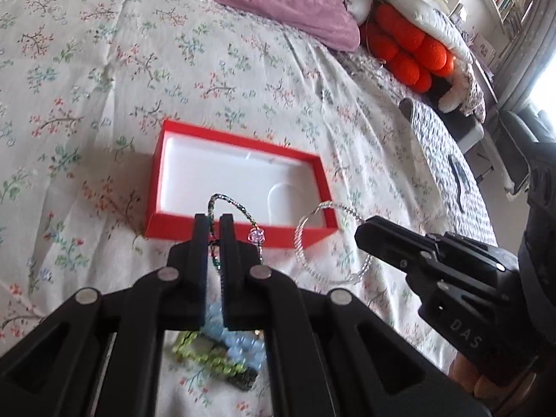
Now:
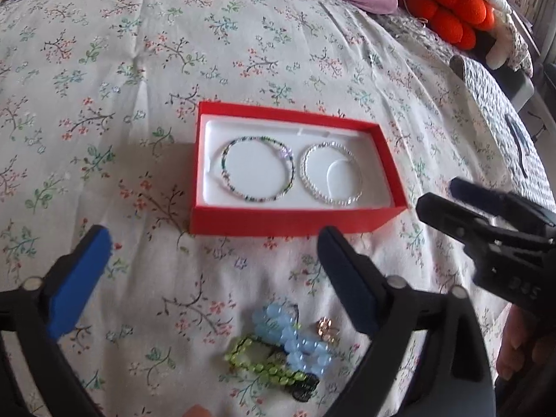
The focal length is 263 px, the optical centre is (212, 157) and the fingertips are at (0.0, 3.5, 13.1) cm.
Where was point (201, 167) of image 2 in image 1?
[161, 178]
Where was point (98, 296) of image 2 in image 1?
[60, 287]
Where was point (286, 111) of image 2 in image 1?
[237, 135]
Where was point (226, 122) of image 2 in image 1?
[185, 140]
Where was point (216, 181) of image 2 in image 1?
[172, 192]
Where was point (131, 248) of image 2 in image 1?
[92, 245]
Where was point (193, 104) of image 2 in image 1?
[155, 118]
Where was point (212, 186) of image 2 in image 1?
[169, 196]
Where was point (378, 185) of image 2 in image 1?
[314, 209]
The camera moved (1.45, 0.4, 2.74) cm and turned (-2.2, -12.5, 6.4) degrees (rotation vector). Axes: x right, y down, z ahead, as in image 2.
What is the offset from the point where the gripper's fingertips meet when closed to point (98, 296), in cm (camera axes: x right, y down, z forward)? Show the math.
Same point in image 1: (60, 287)
Lens distortion: too large to triangulate
Depth by eye ≈ 16.0 cm
Right of the camera ≈ -8.3 cm
Down from the camera ≈ 10.3 cm
Offset = (right, down, depth) - fingertips = (-8.3, 10.3, 16.0) - (0.0, 3.5, 13.1) = (-8.3, 6.8, 2.9) cm
If I closed now, would that point be between the fingertips? no
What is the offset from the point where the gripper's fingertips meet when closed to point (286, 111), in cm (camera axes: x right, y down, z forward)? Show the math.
Same point in image 1: (237, 135)
Lens distortion: small
With the camera's turn undone = (237, 135) rotated by (2.2, 12.5, -6.4) degrees = (294, 117)
Parallax in x = 294 - 286 = 8 px, too small to triangulate
Depth by eye ≈ 21.5 cm
Right of the camera ≈ 6.3 cm
Down from the camera ≈ -3.9 cm
Offset = (right, down, depth) - fingertips = (6.3, -3.9, 21.5) - (0.0, 3.5, 13.1) = (6.3, -7.4, 8.4) cm
If I closed now, would that point be between the fingertips? no
